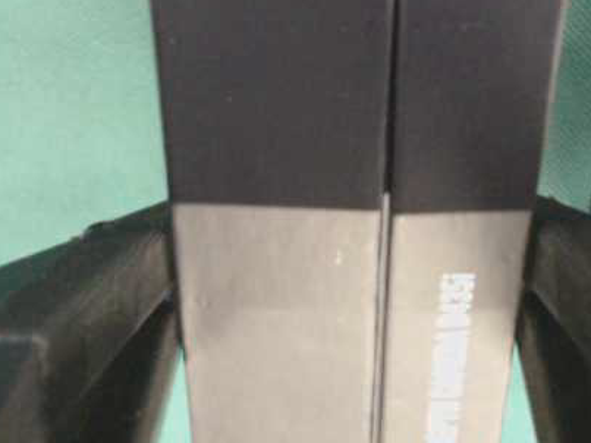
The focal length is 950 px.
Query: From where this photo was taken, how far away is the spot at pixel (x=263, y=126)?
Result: 11.9 cm from the camera.
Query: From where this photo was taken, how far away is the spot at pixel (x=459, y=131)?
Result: 11.8 cm from the camera.
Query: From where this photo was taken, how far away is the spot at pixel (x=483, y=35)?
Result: 11.0 cm from the camera.
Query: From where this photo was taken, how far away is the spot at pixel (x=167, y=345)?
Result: 14.3 cm from the camera.
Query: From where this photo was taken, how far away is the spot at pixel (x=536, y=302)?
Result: 14.0 cm from the camera.
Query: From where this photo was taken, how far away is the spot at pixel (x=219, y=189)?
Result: 12.5 cm from the camera.
